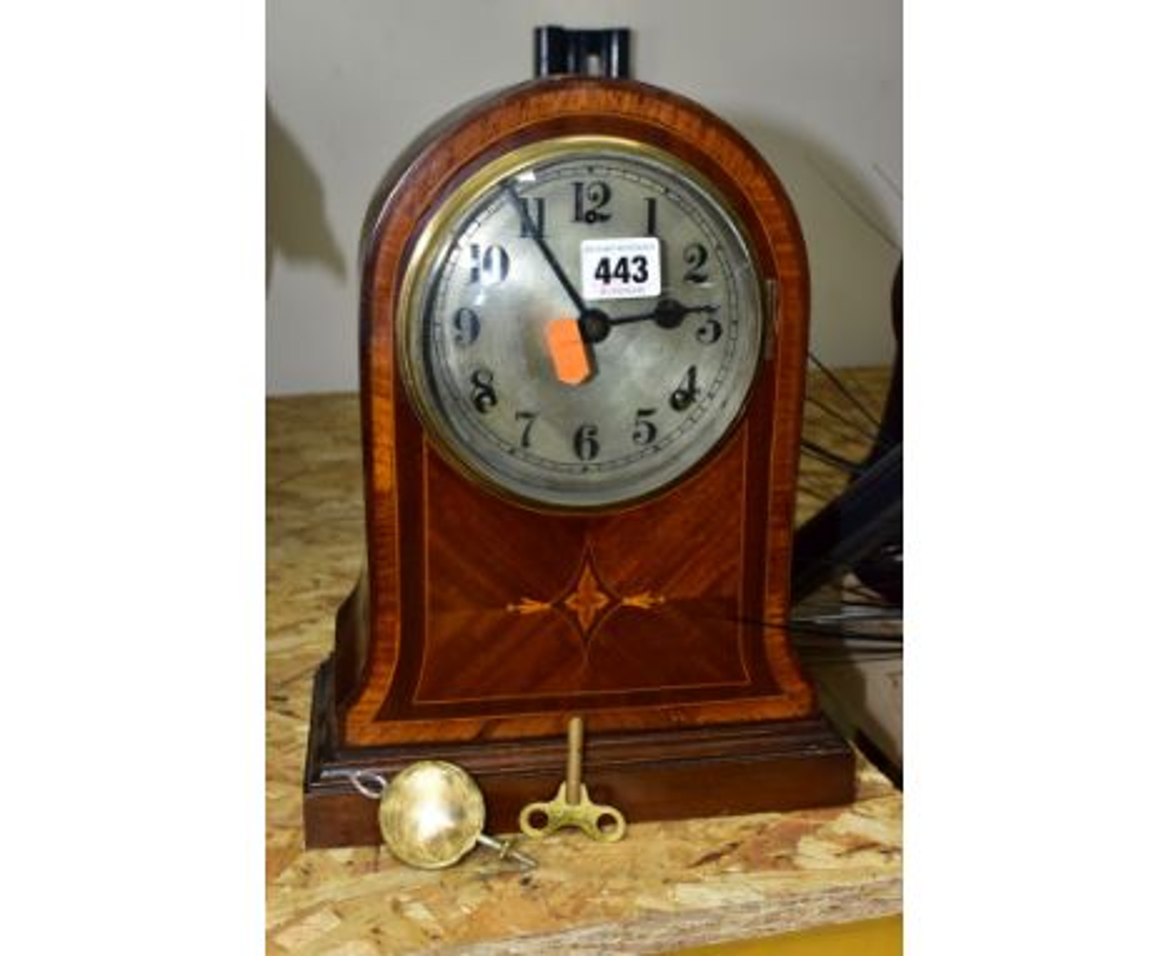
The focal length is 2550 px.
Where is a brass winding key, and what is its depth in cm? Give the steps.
Location: (574, 802)
Edge pixels: (571, 719), (576, 827)
Span in the image = √((576 − 571)² + (827 − 719)²) = 108 px
Actual span ≈ 4.6 cm
Depth = focal length × actual span ÷ span in the image = 2550 × 4.6 ÷ 108 = 108.6 cm
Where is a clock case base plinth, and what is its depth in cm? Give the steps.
Location: (606, 774)
Edge pixels: (306, 779), (851, 764)
Span in the image = √((851 − 306)² + (779 − 764)²) = 545 px
Actual span ≈ 23.8 cm
Depth = focal length × actual span ÷ span in the image = 2550 × 23.8 ÷ 545 = 111.4 cm
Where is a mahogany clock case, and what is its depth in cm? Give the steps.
Location: (576, 581)
Edge pixels: (554, 792), (599, 78)
Span in the image = √((599 − 554)² + (792 − 78)²) = 715 px
Actual span ≈ 31.0 cm
Depth = focal length × actual span ÷ span in the image = 2550 × 31.0 ÷ 715 = 110.6 cm
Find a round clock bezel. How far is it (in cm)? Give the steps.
Location: (431, 264)
Edge pixels: (411, 404), (726, 198)
Span in the image = √((726 − 411)² + (404 − 198)²) = 376 px
Actual span ≈ 15.5 cm
Depth = focal length × actual span ÷ span in the image = 2550 × 15.5 ÷ 376 = 105.1 cm
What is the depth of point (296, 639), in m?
1.323
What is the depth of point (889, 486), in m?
1.258
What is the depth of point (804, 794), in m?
1.127
